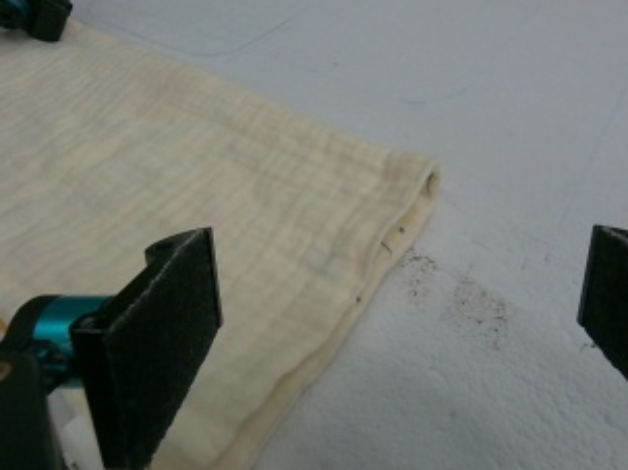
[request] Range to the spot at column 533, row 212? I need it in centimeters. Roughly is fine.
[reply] Roughly 18 cm.
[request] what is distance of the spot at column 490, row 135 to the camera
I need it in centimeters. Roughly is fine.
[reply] Roughly 21 cm.
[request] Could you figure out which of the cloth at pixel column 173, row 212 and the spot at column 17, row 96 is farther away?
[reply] The spot at column 17, row 96.
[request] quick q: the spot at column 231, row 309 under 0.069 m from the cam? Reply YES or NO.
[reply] NO.
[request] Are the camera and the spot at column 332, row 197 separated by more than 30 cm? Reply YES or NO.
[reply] NO.
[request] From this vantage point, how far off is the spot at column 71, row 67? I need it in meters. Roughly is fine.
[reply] Roughly 0.28 m.
